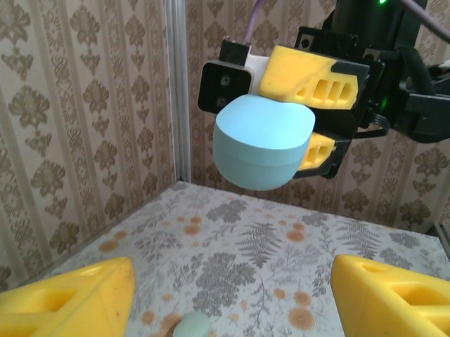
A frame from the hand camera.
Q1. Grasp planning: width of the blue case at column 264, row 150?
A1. Around 3.7 centimeters across.

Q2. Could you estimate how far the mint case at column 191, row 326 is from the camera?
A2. About 38.6 centimeters.

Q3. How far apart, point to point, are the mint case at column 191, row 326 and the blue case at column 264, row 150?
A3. Approximately 37.3 centimeters.

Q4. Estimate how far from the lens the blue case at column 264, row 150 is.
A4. Depth: 10.2 centimeters.

